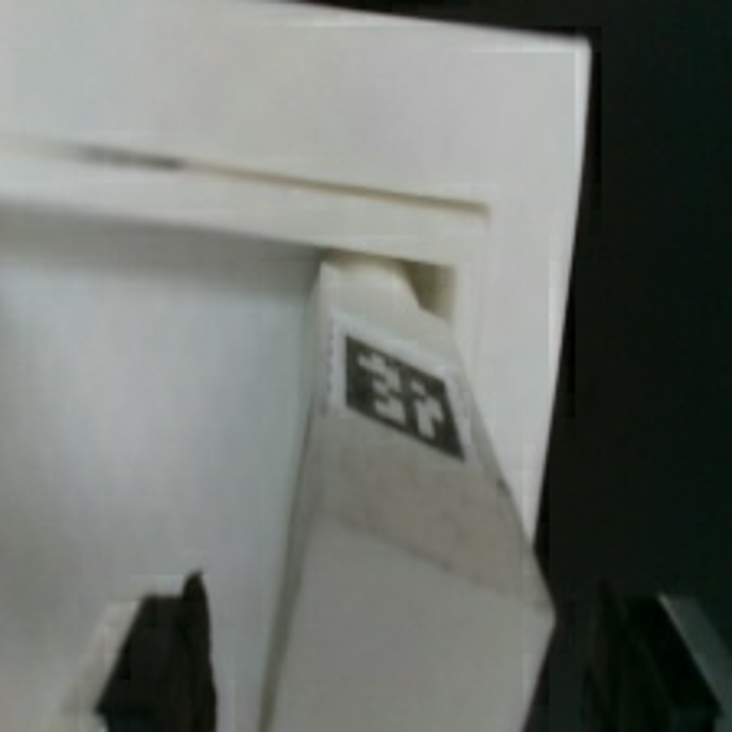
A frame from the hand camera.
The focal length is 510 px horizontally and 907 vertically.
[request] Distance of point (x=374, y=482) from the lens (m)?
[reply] 0.075 m.
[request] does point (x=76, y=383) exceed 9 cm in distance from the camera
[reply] Yep.
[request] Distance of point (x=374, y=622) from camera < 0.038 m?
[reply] Nope.
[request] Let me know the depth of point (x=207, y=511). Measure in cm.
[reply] 16.1 cm.
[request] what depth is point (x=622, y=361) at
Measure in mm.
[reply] 164 mm.
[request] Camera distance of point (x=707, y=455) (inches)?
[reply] 6.8 in.
